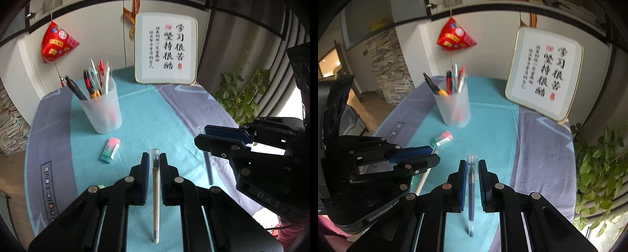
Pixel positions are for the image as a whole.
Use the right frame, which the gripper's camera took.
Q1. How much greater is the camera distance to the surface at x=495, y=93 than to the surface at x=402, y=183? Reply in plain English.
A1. About 27.8 cm.

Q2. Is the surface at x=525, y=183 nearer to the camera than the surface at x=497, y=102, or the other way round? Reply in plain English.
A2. The surface at x=525, y=183 is nearer the lens.

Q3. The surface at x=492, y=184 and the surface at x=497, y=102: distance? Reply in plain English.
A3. About 28.5 cm.

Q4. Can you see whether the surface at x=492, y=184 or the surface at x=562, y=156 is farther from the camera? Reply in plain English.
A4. The surface at x=562, y=156 is further away.

